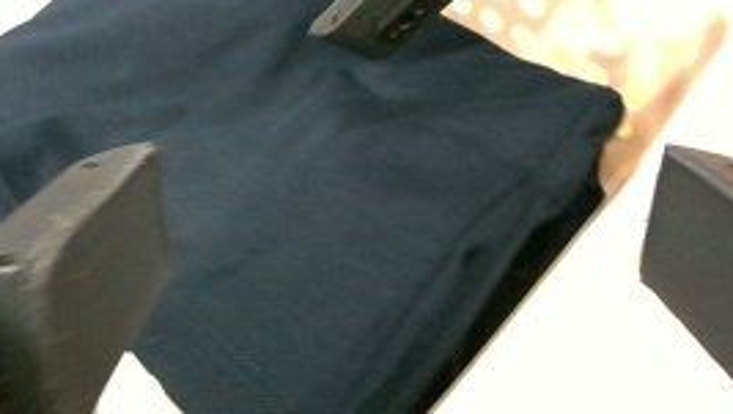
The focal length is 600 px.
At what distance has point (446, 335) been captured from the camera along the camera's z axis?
0.486ft

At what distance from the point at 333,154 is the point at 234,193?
3.0 centimetres

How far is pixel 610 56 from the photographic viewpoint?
204 mm

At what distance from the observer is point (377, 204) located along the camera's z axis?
0.519ft

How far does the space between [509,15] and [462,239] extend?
110 mm

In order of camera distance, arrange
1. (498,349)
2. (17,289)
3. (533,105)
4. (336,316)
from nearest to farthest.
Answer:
1. (17,289)
2. (498,349)
3. (336,316)
4. (533,105)

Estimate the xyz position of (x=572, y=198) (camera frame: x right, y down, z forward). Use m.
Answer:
(0.059, -0.003, 0.173)

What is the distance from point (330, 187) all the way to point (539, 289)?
0.064 metres

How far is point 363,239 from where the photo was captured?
5.95 inches

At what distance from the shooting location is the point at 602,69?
0.208 meters

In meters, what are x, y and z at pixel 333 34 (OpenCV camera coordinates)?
(-0.010, -0.052, 0.175)

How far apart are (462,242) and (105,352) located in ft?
0.296

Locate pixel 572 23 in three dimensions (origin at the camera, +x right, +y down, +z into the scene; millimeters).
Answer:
(72, -64, 205)

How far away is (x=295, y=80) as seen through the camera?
0.208 m

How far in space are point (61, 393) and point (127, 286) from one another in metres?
0.018

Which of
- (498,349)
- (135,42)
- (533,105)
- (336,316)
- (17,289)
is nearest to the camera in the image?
(17,289)

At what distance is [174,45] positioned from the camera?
0.215 m

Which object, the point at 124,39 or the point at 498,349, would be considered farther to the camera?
the point at 124,39

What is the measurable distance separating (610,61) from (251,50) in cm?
12.6

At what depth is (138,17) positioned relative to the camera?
8.65 inches

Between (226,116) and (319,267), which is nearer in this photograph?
(319,267)

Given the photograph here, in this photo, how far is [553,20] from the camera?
209mm

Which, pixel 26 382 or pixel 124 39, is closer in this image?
pixel 26 382
